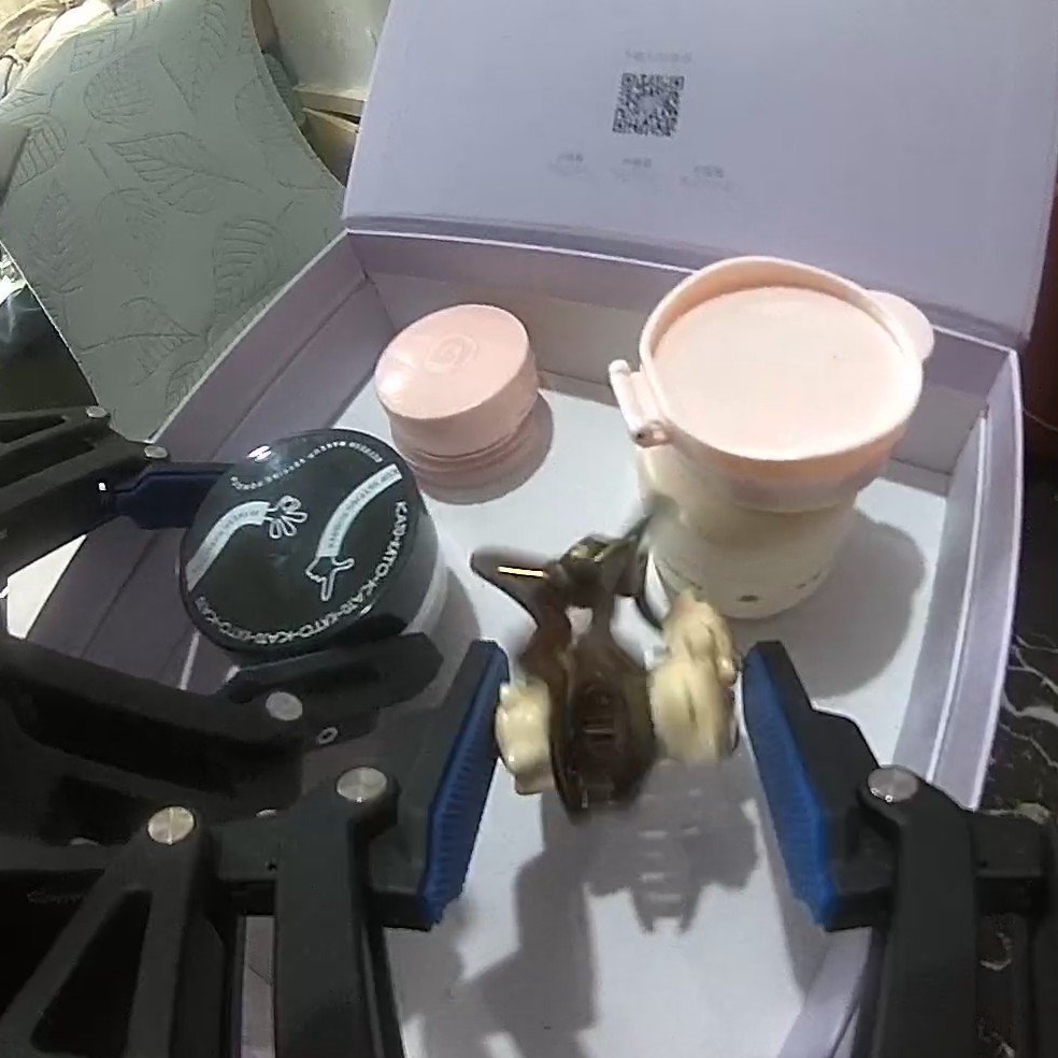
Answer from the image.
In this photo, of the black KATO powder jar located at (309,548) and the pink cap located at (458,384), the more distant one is the pink cap.
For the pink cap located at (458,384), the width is 2 in.
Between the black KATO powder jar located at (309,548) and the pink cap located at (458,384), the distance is 3 in.
